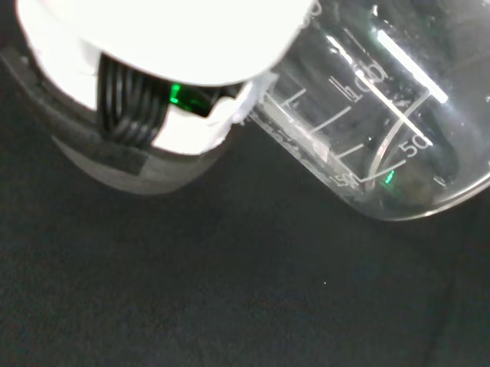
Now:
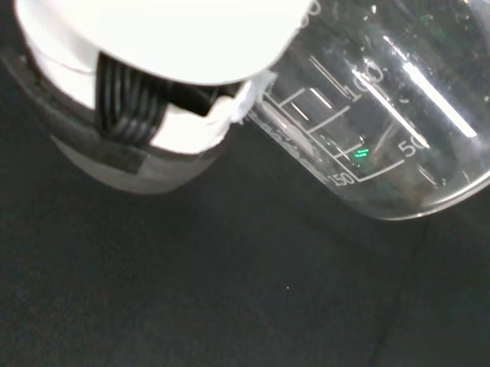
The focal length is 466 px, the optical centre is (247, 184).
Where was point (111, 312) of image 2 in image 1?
[140, 319]
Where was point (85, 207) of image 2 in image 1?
[104, 216]
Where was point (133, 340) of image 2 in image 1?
[166, 347]
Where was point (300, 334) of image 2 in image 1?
[344, 331]
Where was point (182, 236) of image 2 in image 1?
[206, 237]
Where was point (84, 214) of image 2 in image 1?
[103, 223]
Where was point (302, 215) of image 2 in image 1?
[333, 205]
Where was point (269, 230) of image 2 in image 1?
[299, 223]
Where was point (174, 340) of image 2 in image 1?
[208, 344]
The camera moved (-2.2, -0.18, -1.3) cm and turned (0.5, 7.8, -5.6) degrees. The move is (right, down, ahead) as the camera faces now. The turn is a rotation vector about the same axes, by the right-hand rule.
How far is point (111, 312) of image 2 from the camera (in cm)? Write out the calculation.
Same point in image 1: (140, 319)
Lens distortion: small
With the camera's turn undone = (140, 319) rotated by (-0.5, -7.8, 5.6) degrees = (57, 315)
Parallax in x = 57 - 111 = -54 px
Pixels from centre = 57 - 247 = -190 px
Depth = (focal length · move right - pixels from centre · move ahead) / parallax = (466 · (-2.2) - (-190) · (-1.3)) / (-54) = (-1025.2 - 247) / (-54) = -1272.2 / (-54) = 23.6 cm
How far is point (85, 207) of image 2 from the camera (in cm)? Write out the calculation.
Same point in image 1: (104, 216)
Lens distortion: small
With the camera's turn undone = (104, 216) rotated by (-0.5, -7.8, 5.6) degrees = (28, 204)
Parallax in x = 28 - 85 = -57 px
Pixels from centre = 28 - 247 = -219 px
Depth = (focal length · move right - pixels from centre · move ahead) / parallax = (466 · (-2.2) - (-219) · (-1.3)) / (-57) = (-1025.2 - 284.7) / (-57) = -1309.9 / (-57) = 23.0 cm
